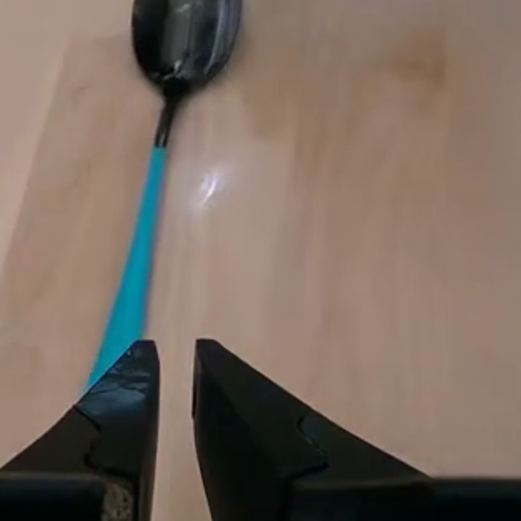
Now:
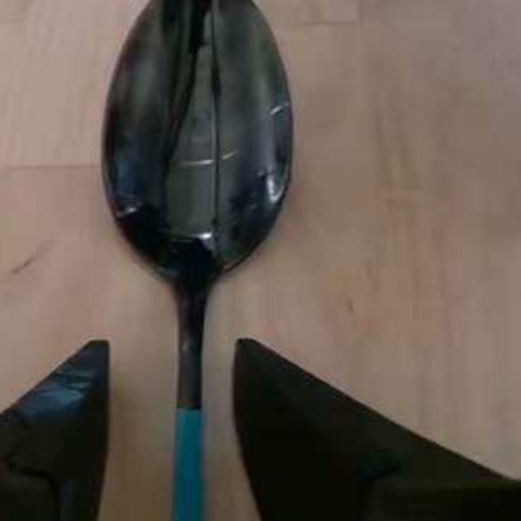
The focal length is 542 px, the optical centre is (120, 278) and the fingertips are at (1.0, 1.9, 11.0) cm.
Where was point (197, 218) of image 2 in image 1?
[176, 49]
